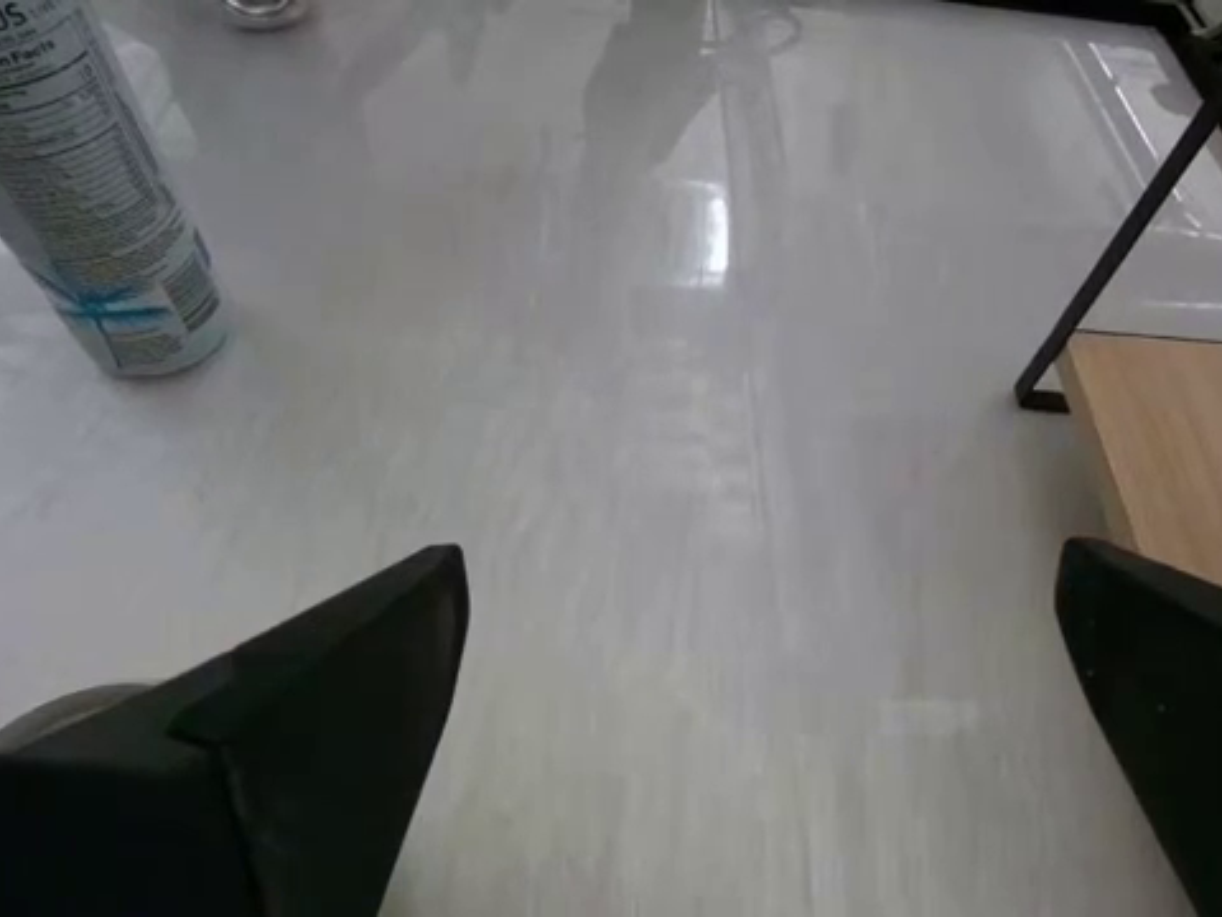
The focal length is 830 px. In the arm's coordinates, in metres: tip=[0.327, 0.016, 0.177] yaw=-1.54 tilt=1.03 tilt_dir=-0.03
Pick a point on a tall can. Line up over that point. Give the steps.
Tall can: at (1, 72)
Where the gripper would land: (664, 885)
Gap right in the image: about -0.198 m
Gap up in the image: about 0.170 m
Image right, in the arm's axes = (cos(yaw), sin(yaw)) = (cos(-1.54), sin(-1.54)) = (0.031, -1.000)
Image up, in the arm's axes = (-sin(yaw), cos(yaw)) = (1.000, 0.031)
Move = gap right * image right + gap up * image up = -0.198 * (0.031, -1.000) + 0.170 * (1.000, 0.031) = (0.164, 0.203) m
Target = tip + move = (0.327, 0.016) + (0.164, 0.203) = (0.491, 0.219) m
Distance to move = sqrt(0.164^2 + 0.203^2) = 0.261 m
Lined up already (within 0.02 m)? 0.261 >= 0.02, so no
